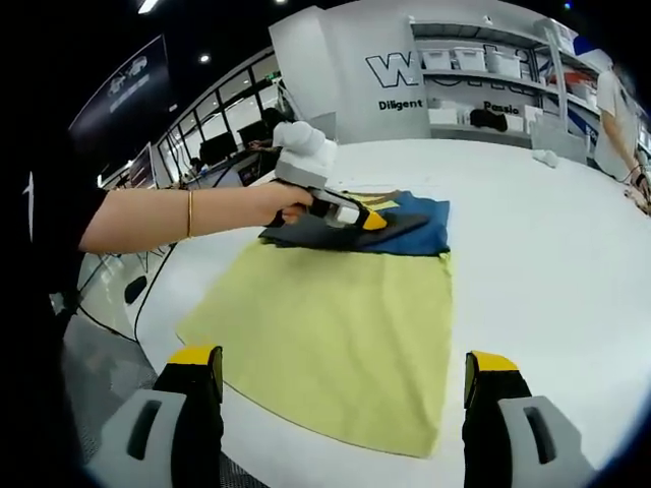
I want to know how far point column 188, row 127 is from the camera. Use a full sentence. Answer: From the viewpoint of this photo, point column 188, row 127 is 3.470 m away.
From the camera, how far is point column 397, row 386? Use a full sentence. Answer: From where the picture was taken, point column 397, row 386 is about 0.155 m away.
Give me the depth of point column 320, row 222. Use a full sentence. Answer: Relative to the camera, point column 320, row 222 sits at a depth of 0.396 m.
the depth at point column 265, row 255? Use a full sentence. Answer: Point column 265, row 255 has a depth from the camera of 0.363 m.
depth check: point column 212, row 196 vs point column 307, row 282, which is farther
Use a full sentence. Answer: Between point column 212, row 196 and point column 307, row 282, the object deeper in the scene is point column 307, row 282.
I'm wondering how far point column 307, row 282 is from point column 402, row 215. Use a full sentence. Answer: Between point column 402, row 215 and point column 307, row 282, the distance is 0.190 m.
